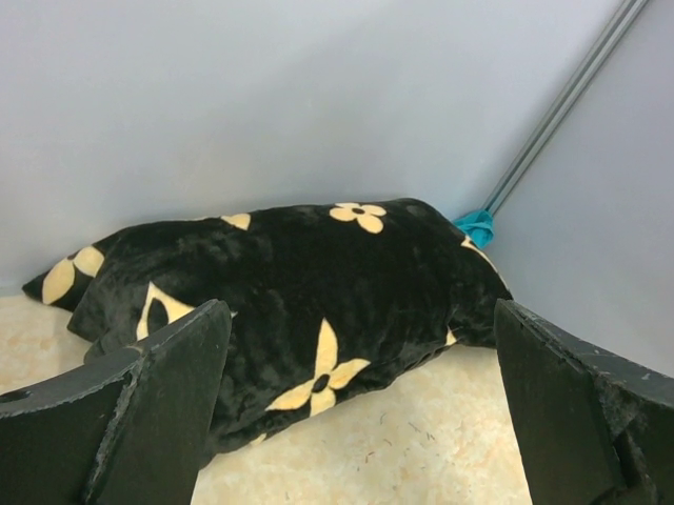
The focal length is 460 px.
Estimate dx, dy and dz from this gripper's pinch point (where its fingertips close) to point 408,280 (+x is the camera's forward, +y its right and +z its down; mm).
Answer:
(508, 95, 21)

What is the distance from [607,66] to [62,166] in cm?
92.1

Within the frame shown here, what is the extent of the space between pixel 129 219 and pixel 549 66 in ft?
2.562

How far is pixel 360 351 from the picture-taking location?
60.2 centimetres

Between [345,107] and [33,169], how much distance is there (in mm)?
431

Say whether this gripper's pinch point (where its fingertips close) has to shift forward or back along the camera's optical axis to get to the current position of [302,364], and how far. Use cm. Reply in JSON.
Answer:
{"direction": "forward", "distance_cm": 39.9}

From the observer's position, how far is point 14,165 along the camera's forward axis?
1.868 feet

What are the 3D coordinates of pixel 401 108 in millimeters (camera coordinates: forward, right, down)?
(760, 110, -242)

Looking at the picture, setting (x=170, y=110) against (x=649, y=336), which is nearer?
(x=170, y=110)

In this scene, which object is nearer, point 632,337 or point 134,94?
point 134,94

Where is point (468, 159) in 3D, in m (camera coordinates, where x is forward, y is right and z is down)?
(0.937, 0.275, -0.195)

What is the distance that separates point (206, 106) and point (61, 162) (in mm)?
194

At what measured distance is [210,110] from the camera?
0.623 meters

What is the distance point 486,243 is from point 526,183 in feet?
0.532

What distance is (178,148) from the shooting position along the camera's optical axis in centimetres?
64.4

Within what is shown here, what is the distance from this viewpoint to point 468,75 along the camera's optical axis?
76.5cm

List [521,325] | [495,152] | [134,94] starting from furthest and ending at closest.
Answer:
[495,152] → [134,94] → [521,325]

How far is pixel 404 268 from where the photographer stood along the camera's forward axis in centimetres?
66.3

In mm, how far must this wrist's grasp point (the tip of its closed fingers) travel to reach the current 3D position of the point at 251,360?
398

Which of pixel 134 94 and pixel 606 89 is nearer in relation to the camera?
pixel 134 94

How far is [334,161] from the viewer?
0.784 m

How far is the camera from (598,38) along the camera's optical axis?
81.5 cm

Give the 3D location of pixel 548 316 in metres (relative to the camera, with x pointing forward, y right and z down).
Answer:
(0.996, 0.475, 0.143)

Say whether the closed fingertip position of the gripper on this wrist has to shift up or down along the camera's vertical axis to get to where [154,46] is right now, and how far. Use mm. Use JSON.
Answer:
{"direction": "up", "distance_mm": 258}

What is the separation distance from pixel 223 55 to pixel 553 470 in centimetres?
59.1

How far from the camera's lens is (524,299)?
1043mm

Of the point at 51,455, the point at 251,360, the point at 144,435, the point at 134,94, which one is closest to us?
the point at 51,455
